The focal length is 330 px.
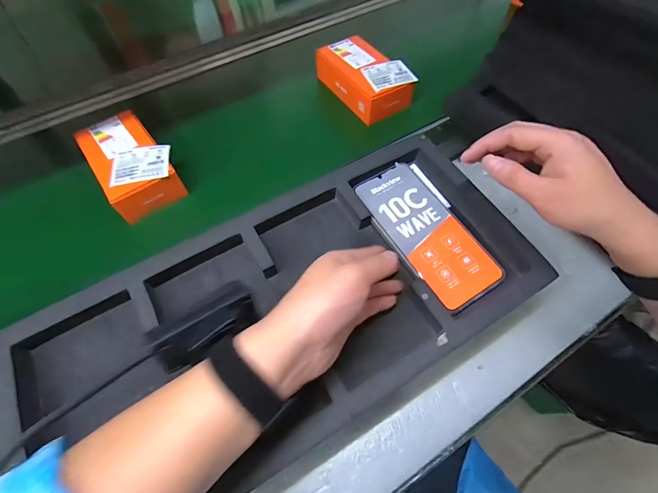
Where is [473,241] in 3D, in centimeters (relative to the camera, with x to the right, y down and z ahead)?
(15.3, -0.5, 35.0)

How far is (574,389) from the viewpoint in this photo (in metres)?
0.644

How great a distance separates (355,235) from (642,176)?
353 mm

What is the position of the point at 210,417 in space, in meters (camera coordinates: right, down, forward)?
(-0.065, 0.093, 0.180)

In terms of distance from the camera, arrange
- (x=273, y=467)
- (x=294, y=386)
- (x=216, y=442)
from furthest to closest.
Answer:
(x=273, y=467) → (x=294, y=386) → (x=216, y=442)

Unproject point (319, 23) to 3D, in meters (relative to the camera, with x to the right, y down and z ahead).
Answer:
(-0.022, -0.508, 0.749)

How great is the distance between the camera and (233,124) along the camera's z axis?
0.788 meters

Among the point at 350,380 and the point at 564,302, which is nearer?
the point at 350,380

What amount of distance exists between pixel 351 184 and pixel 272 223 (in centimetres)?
9.9

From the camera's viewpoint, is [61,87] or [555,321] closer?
[555,321]

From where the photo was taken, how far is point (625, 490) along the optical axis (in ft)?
2.864

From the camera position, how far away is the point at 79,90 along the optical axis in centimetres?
125.2

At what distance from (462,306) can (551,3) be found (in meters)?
0.379

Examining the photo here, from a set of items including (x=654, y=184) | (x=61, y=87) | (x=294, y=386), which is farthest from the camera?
(x=61, y=87)

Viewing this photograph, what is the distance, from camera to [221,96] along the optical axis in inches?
30.10

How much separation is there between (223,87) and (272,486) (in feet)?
2.519

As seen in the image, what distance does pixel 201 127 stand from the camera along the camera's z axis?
770 mm

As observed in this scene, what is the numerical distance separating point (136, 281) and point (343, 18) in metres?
0.714

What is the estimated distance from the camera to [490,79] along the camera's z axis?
1.645 ft

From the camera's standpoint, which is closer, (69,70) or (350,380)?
(350,380)

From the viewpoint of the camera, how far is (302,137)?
80.4 cm

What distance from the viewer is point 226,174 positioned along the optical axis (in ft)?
2.625

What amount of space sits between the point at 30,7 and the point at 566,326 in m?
1.730
